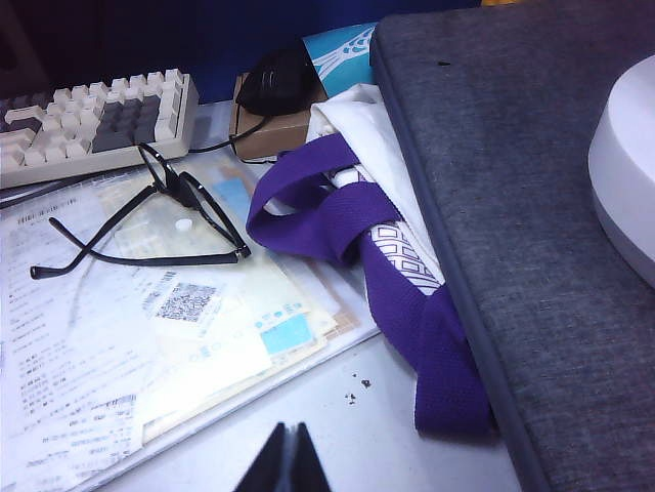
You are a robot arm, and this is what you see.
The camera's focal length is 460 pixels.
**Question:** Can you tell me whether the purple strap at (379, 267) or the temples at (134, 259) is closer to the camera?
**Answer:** The purple strap

